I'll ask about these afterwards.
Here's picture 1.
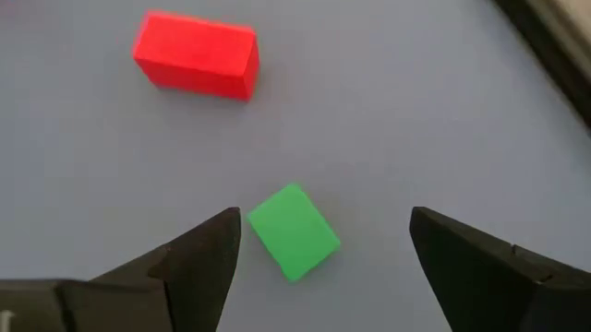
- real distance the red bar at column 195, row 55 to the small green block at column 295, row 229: 10 cm.
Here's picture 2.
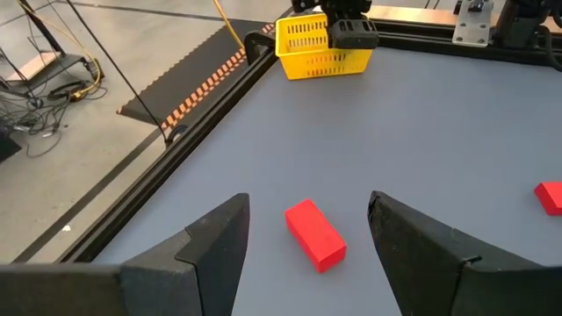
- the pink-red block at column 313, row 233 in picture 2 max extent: 7 cm.
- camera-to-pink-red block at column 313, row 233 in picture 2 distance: 26 cm.
